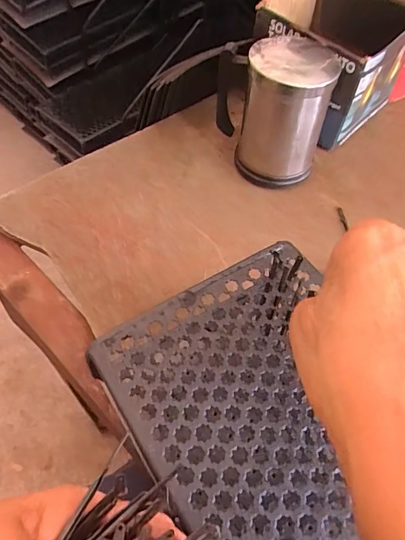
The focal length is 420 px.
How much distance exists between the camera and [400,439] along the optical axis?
11.0 cm

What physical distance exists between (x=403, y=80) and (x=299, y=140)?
221 mm

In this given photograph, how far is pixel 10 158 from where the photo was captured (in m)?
1.26

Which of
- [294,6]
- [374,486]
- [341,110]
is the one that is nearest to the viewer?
[374,486]

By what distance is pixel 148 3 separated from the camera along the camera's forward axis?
99.9cm

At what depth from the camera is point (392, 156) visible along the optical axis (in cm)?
45.4

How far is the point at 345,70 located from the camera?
0.39 metres

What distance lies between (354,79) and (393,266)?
333 mm

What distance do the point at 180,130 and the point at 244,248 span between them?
155mm

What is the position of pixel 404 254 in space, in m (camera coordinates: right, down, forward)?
(0.068, -0.005, 0.139)

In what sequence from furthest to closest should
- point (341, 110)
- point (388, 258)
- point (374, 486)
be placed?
point (341, 110) → point (388, 258) → point (374, 486)

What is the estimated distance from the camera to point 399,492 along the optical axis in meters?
0.10

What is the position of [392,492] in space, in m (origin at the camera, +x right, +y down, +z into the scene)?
(0.049, 0.057, 0.103)

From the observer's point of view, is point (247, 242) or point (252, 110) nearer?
point (252, 110)

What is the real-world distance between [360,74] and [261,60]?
0.10 m

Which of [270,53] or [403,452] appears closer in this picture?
[403,452]

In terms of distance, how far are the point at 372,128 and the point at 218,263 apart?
9.56 inches

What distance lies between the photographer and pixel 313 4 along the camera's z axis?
1.616ft

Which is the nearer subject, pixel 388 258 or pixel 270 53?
pixel 388 258

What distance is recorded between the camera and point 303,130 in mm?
388

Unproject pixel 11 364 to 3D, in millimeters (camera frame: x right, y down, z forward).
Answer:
(-422, 210, 951)

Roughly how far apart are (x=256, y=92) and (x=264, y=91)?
0.01 metres

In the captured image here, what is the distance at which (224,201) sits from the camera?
47.7cm
